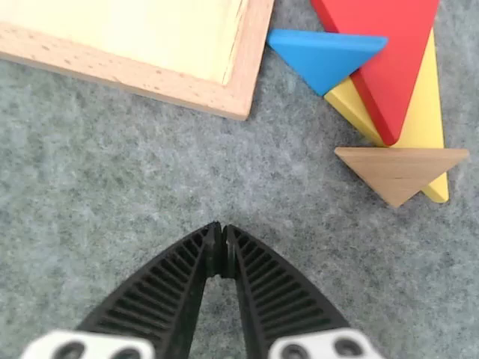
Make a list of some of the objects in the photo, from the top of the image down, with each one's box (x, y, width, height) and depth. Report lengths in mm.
red triangle block: [311, 0, 128, 145], 132 mm
wooden puzzle tray: [0, 0, 274, 120], 131 mm
blue triangle block: [266, 29, 121, 67], 130 mm
yellow triangle block: [325, 29, 124, 174], 143 mm
natural wood triangle block: [335, 147, 134, 60], 136 mm

